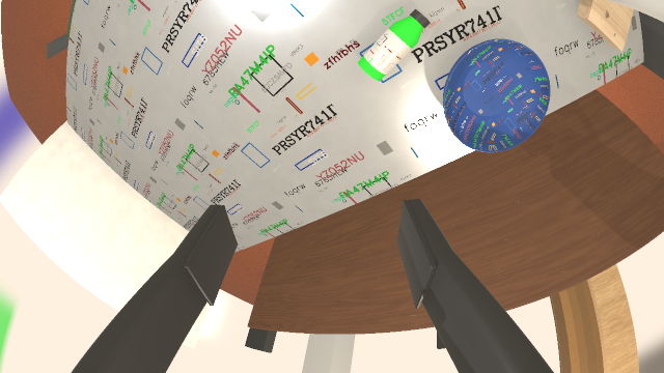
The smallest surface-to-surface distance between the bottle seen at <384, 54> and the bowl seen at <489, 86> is 6.2 cm.
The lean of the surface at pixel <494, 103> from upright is 90 degrees.
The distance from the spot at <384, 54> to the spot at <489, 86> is 20.2 cm.
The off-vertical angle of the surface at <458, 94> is 62 degrees.
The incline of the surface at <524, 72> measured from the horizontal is 33 degrees.
